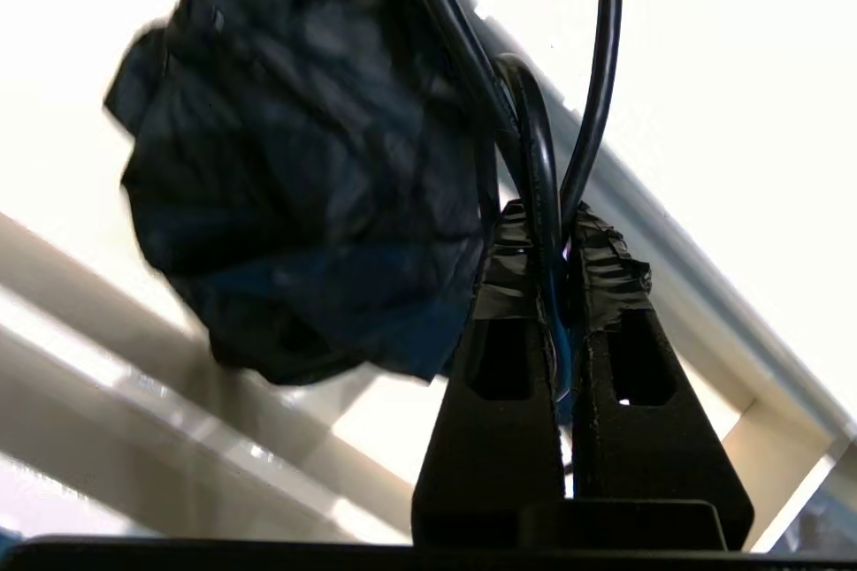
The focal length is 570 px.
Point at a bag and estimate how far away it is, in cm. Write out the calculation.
Position in the image: (300, 174)
Edges: (126, 168), (477, 164)
Size in the image = sqrt((477 - 126)^2 + (168 - 164)^2) = 351 px
Physical size: about 13.0 cm
Distance = focal length * physical size / size in the image = 570 * 13.0 / 351 = 21.1 cm
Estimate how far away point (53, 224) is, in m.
0.247
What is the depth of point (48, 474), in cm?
16.2
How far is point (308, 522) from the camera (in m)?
0.232
